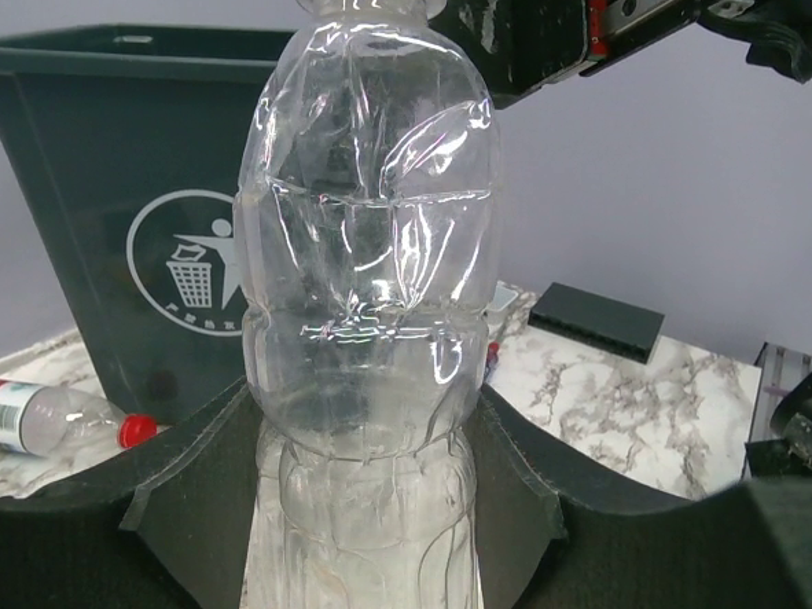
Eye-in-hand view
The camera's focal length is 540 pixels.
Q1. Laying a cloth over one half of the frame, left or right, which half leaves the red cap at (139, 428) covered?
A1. Left

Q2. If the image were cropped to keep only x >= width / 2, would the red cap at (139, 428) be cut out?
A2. Yes

